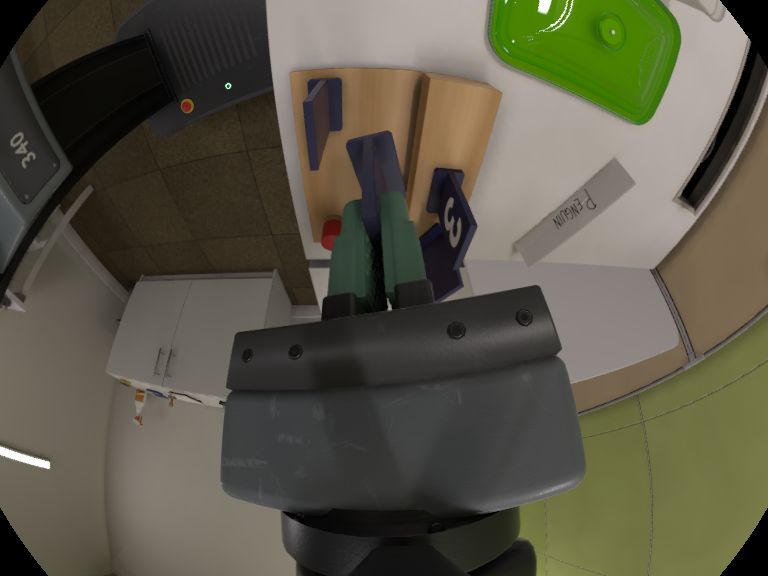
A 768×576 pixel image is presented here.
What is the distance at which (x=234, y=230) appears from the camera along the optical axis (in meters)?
1.25

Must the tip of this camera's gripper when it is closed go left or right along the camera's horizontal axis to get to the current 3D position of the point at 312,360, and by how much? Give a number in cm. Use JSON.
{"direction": "left", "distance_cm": 1.8}

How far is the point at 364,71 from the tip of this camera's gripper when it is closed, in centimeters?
15.0

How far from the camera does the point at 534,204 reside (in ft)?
0.97

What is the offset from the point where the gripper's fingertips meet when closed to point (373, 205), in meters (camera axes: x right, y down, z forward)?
(-0.003, -0.001, -0.029)

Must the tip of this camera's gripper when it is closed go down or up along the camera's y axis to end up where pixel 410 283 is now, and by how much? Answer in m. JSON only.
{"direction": "down", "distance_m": 0.029}

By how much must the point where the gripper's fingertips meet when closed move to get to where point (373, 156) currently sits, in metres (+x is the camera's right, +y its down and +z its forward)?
(-0.004, -0.035, -0.006)

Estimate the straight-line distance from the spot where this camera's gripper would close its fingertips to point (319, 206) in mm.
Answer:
182

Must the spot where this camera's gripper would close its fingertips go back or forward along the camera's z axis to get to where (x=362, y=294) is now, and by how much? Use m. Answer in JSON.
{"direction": "back", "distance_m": 0.044}

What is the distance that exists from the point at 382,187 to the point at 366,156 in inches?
0.75

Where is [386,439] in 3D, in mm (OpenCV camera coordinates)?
(1, 33, 51)

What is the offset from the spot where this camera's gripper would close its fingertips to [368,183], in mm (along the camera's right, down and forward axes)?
(-6, -14, -20)

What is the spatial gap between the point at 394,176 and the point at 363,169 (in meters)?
0.05

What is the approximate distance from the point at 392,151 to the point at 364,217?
0.243 ft

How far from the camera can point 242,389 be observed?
67 millimetres

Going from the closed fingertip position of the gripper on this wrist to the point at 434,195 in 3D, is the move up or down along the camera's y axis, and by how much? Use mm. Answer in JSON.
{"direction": "up", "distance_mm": 56}

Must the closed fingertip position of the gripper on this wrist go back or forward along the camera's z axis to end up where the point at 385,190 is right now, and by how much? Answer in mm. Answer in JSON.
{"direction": "forward", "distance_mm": 20}

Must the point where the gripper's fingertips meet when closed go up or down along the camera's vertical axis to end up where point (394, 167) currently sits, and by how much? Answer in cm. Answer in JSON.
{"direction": "up", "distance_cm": 4.4}

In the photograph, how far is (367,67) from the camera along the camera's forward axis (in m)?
0.17

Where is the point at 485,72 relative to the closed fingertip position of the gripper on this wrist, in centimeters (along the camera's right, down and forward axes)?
(9.0, -15.7, 3.9)
